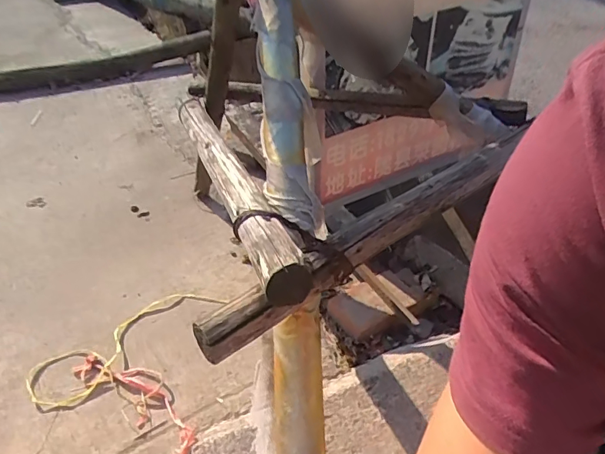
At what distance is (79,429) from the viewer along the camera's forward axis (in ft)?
2.641

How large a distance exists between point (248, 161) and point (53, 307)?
694 mm

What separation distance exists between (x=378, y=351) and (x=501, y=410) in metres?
0.712

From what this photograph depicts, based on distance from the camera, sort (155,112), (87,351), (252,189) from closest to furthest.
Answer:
(252,189) < (87,351) < (155,112)

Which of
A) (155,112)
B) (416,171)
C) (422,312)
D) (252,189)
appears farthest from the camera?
(155,112)

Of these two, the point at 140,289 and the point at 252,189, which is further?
the point at 140,289

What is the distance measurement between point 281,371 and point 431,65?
2.904ft

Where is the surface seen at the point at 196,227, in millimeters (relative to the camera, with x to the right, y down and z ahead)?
(-282, 2, 1251)

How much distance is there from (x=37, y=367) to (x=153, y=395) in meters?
0.249

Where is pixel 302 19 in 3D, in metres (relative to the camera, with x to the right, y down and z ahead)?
(0.000, -0.334, 0.758)

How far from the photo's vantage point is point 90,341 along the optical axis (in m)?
0.948

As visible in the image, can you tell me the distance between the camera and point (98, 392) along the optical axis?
85.6cm

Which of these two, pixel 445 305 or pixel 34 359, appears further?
pixel 445 305

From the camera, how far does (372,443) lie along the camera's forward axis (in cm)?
72.2

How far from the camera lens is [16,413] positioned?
82.4cm

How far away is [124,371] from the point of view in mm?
884

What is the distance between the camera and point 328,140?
106.5cm

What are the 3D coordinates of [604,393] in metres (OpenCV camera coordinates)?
(0.148, 0.082, 0.231)

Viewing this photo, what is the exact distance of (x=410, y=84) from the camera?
0.791 meters

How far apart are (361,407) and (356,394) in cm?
2.3

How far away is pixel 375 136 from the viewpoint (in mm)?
1134

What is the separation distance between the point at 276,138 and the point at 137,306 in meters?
0.607

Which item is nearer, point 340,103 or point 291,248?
point 291,248
